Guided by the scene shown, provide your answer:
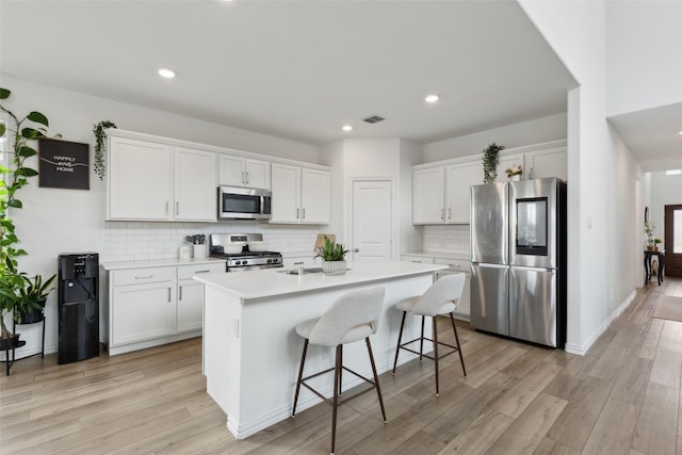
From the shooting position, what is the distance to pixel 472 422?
2199mm

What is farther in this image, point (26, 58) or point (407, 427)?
point (26, 58)

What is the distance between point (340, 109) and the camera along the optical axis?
13.2 ft

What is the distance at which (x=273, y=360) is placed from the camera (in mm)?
2176

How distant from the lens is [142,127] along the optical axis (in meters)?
3.95

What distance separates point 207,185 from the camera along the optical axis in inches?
165

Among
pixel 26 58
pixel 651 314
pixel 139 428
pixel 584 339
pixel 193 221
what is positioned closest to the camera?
pixel 139 428

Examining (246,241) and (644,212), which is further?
(644,212)

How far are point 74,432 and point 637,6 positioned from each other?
6444mm

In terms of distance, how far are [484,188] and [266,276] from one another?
2810mm

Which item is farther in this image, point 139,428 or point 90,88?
point 90,88

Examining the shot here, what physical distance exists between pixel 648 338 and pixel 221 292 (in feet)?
15.4

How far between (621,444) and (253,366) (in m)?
2.26

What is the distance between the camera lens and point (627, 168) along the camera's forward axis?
527cm

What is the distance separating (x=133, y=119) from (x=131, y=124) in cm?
6

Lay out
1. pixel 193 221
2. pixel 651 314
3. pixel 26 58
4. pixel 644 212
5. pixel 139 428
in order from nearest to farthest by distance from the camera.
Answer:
1. pixel 139 428
2. pixel 26 58
3. pixel 193 221
4. pixel 651 314
5. pixel 644 212

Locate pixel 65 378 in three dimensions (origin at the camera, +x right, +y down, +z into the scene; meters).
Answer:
(-2.31, 1.27, 2.79)

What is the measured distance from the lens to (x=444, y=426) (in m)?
2.15

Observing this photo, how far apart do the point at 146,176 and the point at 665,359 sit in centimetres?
564

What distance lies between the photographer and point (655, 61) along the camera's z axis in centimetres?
354

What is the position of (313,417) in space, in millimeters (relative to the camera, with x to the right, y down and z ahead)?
(-183, 1280, 2246)

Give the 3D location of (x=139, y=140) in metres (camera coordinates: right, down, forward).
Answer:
(-2.23, -0.96, 3.67)

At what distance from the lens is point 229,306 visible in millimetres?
2166
